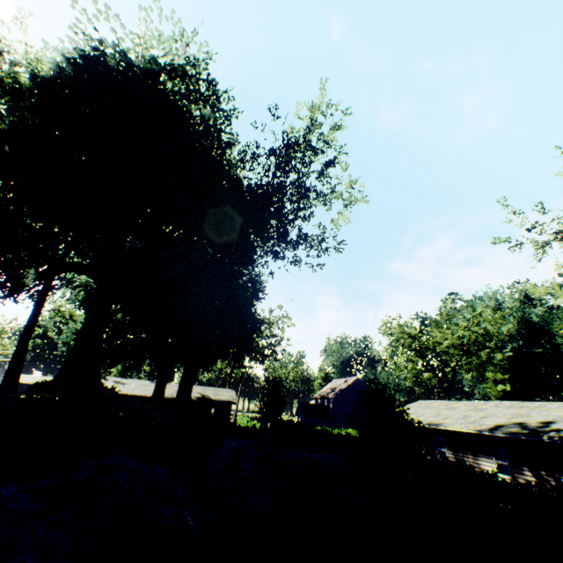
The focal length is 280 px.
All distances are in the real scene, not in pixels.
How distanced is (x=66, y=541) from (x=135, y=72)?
22.7 meters

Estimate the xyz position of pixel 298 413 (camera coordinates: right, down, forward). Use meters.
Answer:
(3.35, 25.87, 55.00)

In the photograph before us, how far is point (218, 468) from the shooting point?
10.6 metres

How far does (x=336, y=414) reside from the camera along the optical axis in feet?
172

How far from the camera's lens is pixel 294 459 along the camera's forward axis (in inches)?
427

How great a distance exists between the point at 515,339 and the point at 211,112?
68.4 m

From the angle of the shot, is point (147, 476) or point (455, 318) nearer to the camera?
point (147, 476)

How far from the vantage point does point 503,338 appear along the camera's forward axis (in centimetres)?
4250

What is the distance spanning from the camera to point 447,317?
131ft

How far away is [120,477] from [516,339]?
7224cm

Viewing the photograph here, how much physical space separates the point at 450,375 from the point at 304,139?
47.8m

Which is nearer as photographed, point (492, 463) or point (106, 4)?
point (106, 4)

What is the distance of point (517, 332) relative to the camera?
58094 millimetres

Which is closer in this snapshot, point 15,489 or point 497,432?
point 15,489

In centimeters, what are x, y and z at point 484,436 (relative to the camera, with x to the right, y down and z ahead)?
(1396, 1069, 1938)

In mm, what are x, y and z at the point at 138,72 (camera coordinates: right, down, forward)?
(-9418, -13765, 18547)

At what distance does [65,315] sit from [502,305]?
90500mm

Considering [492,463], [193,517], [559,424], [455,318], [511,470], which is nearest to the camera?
[193,517]

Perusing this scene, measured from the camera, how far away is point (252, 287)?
36000 mm

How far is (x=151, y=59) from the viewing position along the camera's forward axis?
732 inches

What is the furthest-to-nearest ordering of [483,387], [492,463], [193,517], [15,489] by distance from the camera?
[483,387] → [492,463] → [193,517] → [15,489]

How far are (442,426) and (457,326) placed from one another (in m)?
24.8

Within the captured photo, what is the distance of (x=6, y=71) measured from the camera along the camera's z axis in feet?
66.1
